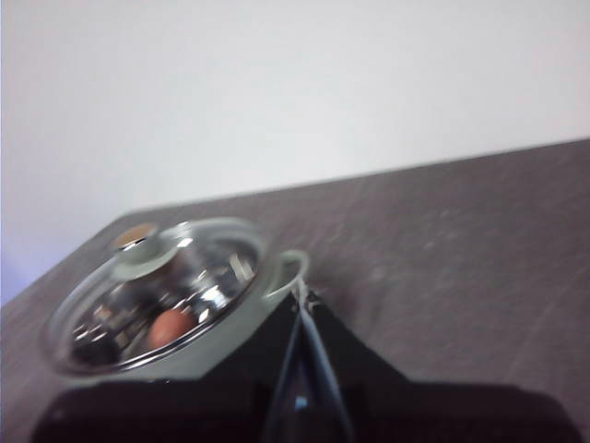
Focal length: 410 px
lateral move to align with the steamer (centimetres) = left 5.2
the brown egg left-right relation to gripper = left
